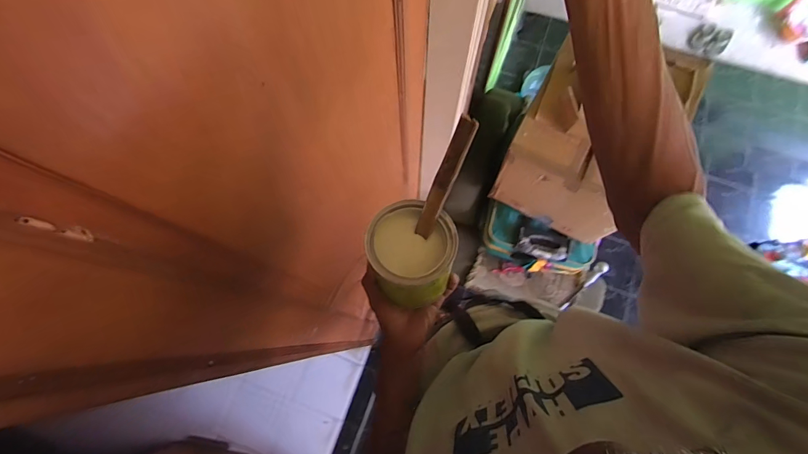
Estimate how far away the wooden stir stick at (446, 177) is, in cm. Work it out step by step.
Opposite edges: (471, 117), (421, 235)
Physical span ≈ 14.4 cm
Span in the image = √((471 - 421)² + (235 - 117)²) = 128 px
Focal length ≈ 380 px
Depth = focal length · physical span / span in the image = 380 · 14.4 / 128 = 42.8 cm
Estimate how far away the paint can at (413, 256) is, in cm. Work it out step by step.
Opposite edges: (411, 199), (411, 308)
Physical span ≈ 13.8 cm
Span in the image = 308 - 199 = 109 px
Depth = focal length · physical span / span in the image = 380 · 13.8 / 109 = 48.1 cm
